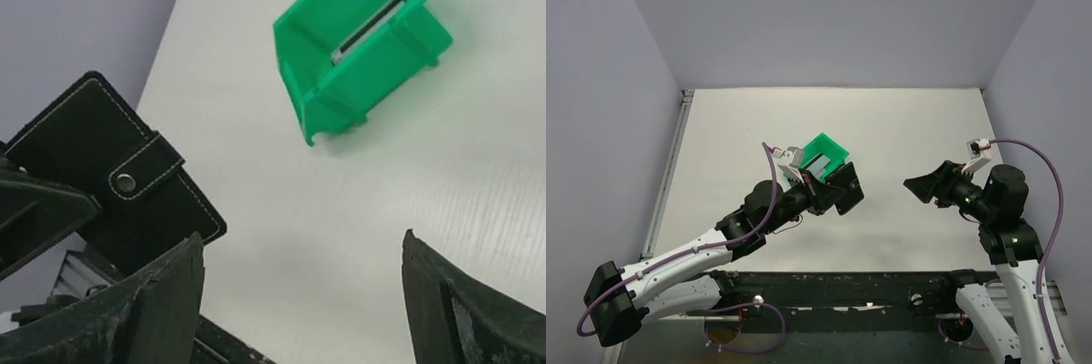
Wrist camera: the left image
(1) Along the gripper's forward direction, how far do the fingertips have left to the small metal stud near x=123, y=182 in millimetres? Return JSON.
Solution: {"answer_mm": 82}
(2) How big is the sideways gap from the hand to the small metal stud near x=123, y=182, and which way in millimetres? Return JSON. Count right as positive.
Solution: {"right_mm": -96}
